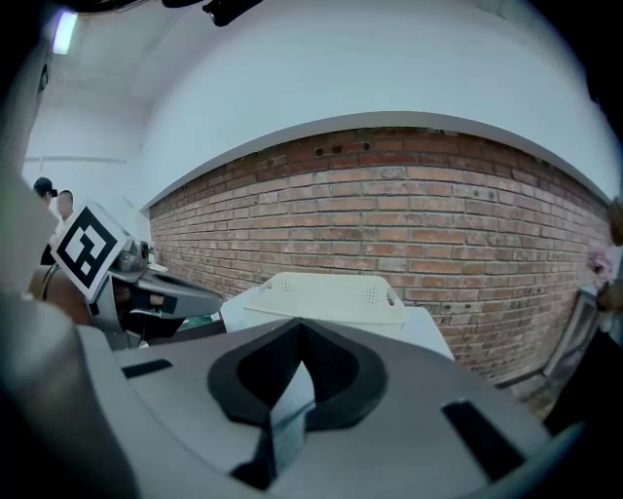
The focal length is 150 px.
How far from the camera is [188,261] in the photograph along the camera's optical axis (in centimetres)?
103.5

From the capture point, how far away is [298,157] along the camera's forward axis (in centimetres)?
58.1

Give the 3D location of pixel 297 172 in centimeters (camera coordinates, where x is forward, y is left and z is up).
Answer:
(59.4, 4.0, 33.3)

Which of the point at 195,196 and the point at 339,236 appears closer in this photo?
the point at 339,236

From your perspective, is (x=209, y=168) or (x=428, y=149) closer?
(x=428, y=149)

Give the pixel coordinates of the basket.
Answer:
(326,293)

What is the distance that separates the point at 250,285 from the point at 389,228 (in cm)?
74.1

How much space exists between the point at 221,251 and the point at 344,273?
73.3 centimetres

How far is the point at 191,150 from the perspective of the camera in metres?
0.638

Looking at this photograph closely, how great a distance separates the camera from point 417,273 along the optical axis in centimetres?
48.0

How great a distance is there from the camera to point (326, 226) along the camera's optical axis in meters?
0.587

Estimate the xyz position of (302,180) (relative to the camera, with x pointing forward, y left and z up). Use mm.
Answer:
(594, 19, 290)

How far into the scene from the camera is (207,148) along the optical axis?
0.583 meters

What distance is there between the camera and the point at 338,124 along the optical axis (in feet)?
1.372

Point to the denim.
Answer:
[289,414]

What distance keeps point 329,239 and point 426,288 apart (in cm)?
44.1

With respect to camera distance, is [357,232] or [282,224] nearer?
[357,232]

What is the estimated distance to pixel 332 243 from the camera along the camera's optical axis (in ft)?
1.927

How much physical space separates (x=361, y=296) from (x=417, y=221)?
339 millimetres
